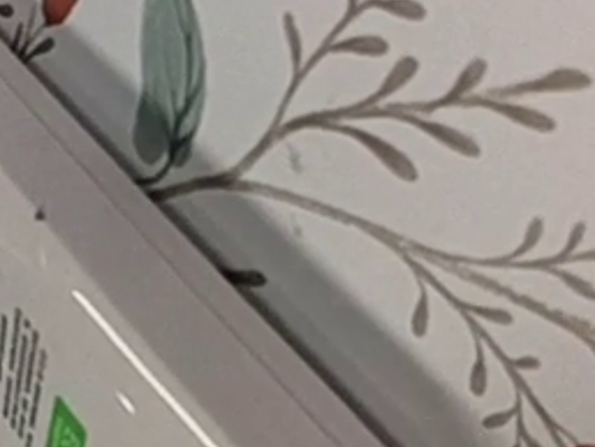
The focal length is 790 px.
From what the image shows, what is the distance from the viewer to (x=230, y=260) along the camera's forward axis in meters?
0.09

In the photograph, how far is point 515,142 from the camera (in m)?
0.06

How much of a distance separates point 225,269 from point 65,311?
1.9 centimetres

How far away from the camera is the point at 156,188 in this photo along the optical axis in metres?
0.10

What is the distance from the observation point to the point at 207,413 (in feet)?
0.24

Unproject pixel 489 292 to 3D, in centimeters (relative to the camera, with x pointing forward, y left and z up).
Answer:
(6.9, -1.7, -0.6)

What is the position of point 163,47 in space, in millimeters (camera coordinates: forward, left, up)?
(89, 15, 20)

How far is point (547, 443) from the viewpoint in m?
0.07

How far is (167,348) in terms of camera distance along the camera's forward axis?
0.08m

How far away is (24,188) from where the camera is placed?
86 mm

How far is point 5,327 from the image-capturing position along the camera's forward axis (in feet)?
0.31

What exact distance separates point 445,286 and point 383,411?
0.02 meters

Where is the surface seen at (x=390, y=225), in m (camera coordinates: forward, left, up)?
(0.075, -0.009, 0.000)

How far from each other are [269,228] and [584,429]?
0.04 metres

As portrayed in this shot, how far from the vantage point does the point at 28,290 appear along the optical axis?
0.09m

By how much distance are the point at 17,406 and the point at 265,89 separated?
5.5cm

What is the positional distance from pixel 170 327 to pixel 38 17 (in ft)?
0.17

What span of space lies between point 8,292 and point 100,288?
0.77 inches
